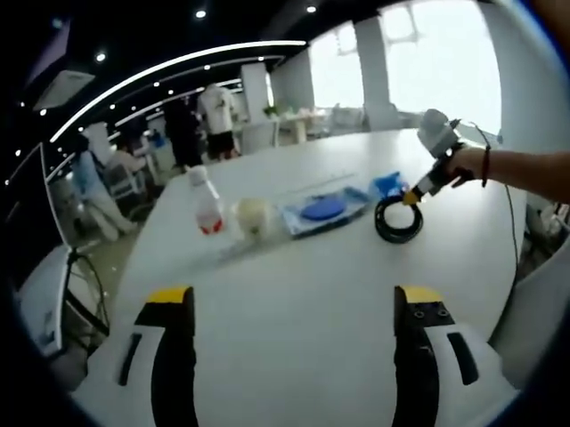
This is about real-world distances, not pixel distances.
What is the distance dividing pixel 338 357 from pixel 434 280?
188mm

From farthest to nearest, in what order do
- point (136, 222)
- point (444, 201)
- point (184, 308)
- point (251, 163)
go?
point (136, 222) → point (251, 163) → point (444, 201) → point (184, 308)

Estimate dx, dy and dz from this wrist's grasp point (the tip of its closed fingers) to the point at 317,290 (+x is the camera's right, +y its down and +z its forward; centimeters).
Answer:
(3.9, 6.8, 13.2)

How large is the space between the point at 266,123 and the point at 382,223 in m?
1.545

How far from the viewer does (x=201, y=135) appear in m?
2.269

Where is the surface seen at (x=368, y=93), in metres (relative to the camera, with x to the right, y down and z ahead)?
(1.267, -1.928, 2.566)

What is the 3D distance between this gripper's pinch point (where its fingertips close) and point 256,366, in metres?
0.147

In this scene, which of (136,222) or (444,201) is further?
(136,222)

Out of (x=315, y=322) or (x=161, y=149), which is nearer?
(x=315, y=322)

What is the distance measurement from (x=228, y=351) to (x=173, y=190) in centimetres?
76.2

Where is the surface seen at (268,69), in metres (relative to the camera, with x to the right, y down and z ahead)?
(-0.824, -4.747, 5.157)

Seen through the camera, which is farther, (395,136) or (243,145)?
(243,145)

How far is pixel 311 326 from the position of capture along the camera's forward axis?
207mm

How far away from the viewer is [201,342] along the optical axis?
0.619 ft

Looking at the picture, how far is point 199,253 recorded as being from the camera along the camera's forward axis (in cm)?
35.3

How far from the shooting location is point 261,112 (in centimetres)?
513.7

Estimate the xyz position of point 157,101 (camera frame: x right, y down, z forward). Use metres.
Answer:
(-4.152, -3.279, 3.982)

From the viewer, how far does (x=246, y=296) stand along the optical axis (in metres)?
0.259

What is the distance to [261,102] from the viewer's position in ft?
16.444

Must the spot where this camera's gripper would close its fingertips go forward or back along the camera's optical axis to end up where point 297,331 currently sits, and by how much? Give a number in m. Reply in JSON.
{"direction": "forward", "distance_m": 0.079}

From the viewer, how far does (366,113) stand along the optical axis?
1304 mm

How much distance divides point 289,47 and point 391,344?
230.12 inches

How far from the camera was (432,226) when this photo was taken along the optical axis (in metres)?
0.326

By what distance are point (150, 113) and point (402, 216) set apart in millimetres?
6571

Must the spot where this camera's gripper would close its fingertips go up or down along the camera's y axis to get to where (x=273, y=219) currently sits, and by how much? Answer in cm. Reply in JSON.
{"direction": "up", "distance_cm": 2.6}

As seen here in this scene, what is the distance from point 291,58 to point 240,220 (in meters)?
5.727

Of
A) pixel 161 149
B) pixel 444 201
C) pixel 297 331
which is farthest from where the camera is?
pixel 161 149
